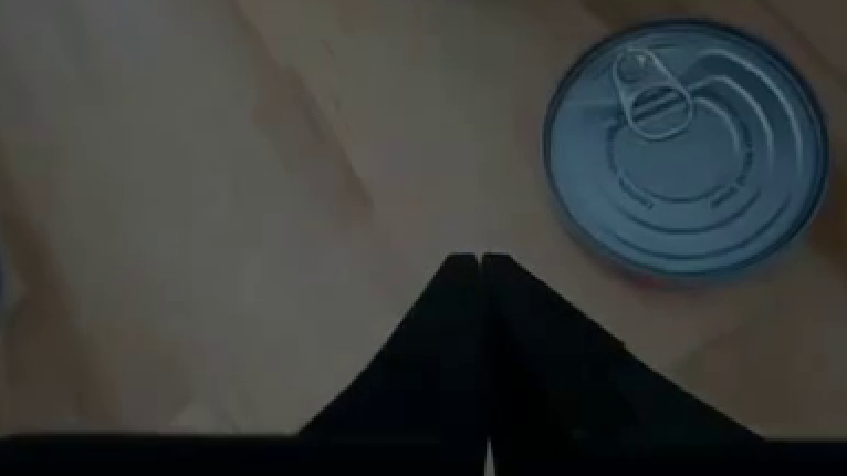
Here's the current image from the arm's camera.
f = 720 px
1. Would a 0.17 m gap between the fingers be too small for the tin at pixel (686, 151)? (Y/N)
N.
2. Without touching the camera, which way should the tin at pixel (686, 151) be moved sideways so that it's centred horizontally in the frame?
left
